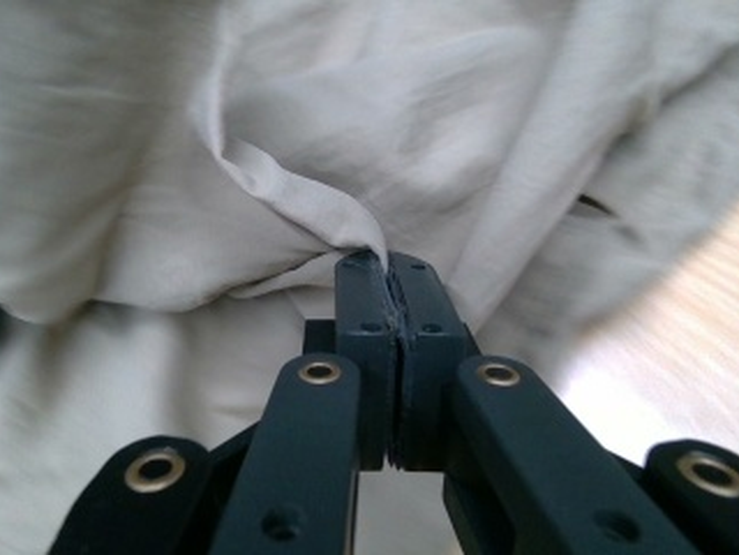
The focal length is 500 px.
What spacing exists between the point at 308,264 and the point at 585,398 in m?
0.090

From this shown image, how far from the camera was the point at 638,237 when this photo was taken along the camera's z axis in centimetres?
16.5

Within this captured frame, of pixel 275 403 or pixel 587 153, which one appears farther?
pixel 587 153

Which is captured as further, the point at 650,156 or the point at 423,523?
the point at 650,156

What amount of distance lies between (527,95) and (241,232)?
107mm

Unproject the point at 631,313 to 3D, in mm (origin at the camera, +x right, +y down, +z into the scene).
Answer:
(77, 11, 153)

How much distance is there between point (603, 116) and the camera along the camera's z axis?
16.5cm

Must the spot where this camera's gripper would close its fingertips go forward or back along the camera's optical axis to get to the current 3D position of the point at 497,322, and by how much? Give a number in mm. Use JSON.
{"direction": "forward", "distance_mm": 41}

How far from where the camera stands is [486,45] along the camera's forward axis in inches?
6.97

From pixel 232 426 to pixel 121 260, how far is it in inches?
2.62

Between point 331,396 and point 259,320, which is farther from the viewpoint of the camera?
point 259,320

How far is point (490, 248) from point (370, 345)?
8.4cm

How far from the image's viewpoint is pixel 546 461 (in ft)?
0.194

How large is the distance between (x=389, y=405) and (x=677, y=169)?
0.479 feet

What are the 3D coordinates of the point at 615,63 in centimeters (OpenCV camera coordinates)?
(8.0, -7.0, 16.8)

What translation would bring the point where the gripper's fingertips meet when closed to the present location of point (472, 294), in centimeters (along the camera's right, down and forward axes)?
(2.9, -0.3, 4.0)

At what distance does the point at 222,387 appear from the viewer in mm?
160

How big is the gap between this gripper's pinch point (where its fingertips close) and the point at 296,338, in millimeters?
59

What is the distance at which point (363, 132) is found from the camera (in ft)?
0.549

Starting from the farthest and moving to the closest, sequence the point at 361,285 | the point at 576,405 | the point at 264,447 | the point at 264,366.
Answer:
1. the point at 264,366
2. the point at 576,405
3. the point at 361,285
4. the point at 264,447

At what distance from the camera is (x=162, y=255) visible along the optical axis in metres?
0.161

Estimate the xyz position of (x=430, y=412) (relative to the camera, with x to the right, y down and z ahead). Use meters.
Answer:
(0.010, 0.023, 0.085)

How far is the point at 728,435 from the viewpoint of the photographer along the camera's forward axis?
0.447 feet

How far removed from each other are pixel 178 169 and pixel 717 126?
18.4 centimetres

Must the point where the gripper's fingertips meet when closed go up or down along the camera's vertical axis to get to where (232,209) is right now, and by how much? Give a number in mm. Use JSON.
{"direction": "up", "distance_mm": 31}

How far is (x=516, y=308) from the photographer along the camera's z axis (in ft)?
0.511

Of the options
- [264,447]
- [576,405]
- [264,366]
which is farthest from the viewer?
[264,366]
